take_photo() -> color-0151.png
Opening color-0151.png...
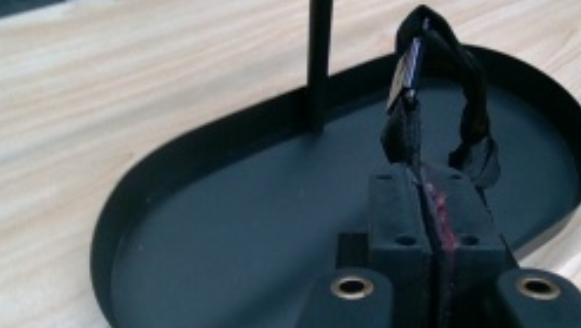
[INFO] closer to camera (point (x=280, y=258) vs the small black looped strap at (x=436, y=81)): point (x=280, y=258)
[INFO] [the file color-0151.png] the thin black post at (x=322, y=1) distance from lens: 26 centimeters
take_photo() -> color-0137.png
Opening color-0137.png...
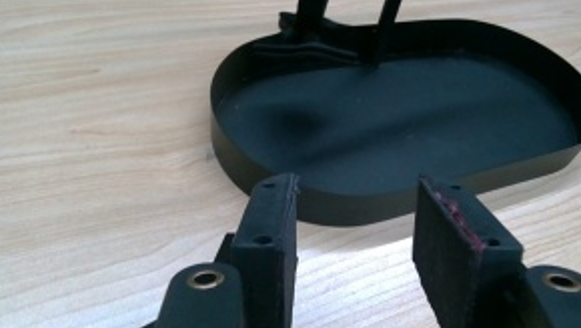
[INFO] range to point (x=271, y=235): 8 centimeters
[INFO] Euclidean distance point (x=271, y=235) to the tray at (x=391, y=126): 25 centimeters
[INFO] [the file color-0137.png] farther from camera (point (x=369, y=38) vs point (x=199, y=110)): point (x=369, y=38)
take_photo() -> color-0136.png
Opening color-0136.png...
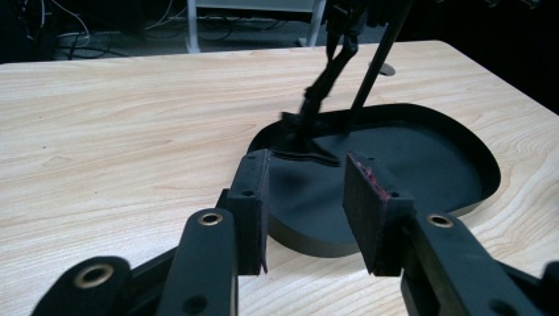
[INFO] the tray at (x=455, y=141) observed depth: 37 centimeters
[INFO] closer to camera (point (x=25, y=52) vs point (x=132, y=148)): point (x=132, y=148)
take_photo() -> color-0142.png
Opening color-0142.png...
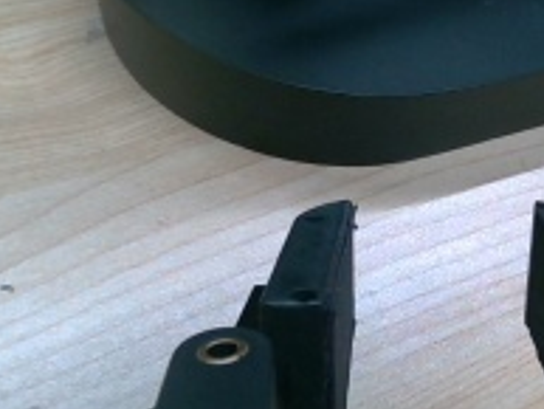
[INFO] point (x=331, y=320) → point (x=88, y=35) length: 16 centimeters
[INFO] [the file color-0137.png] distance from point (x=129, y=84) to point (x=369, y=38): 18 centimeters
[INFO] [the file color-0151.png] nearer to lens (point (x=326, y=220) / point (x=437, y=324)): point (x=437, y=324)
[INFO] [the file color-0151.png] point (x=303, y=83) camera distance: 37 centimeters
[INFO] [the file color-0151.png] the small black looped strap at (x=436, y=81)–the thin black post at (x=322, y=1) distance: 14 centimeters
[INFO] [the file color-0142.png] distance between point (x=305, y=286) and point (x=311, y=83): 13 centimeters
